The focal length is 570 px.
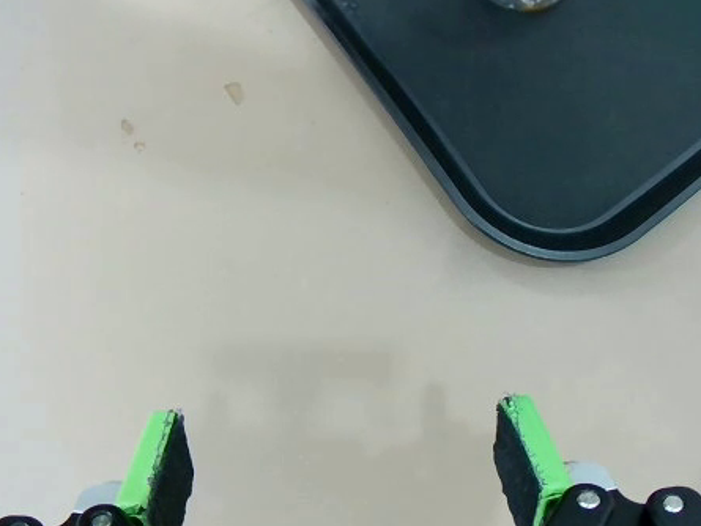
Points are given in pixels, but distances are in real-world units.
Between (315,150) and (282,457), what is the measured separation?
0.140m

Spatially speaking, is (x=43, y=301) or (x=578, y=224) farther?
(x=43, y=301)

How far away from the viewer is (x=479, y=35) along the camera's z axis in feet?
0.828

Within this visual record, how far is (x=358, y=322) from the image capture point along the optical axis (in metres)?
0.248

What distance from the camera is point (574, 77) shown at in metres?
0.245

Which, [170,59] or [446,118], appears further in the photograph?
[170,59]

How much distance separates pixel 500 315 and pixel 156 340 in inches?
6.20

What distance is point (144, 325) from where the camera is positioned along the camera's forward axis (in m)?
0.259

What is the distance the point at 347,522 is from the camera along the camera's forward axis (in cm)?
23.9

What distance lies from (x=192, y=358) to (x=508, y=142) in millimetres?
174

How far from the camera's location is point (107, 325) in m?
0.261

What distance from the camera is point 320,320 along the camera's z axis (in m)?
0.250

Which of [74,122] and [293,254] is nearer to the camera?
[293,254]

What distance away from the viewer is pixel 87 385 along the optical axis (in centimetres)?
25.9

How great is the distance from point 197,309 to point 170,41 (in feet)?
0.456

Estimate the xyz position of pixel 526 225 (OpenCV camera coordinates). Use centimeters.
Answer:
(7.7, -1.6, 24.2)

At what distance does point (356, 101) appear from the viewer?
0.259m

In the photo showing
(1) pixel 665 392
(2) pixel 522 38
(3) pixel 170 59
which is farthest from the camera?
(3) pixel 170 59

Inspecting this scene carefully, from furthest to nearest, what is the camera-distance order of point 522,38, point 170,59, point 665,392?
1. point 170,59
2. point 522,38
3. point 665,392

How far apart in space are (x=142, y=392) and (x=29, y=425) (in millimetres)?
75

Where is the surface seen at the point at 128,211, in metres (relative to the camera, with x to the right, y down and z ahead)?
(-0.109, -0.025, 0.266)

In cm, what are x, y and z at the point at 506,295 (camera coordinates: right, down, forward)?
(6.8, 1.4, 24.2)

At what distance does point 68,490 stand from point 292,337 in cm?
14.7
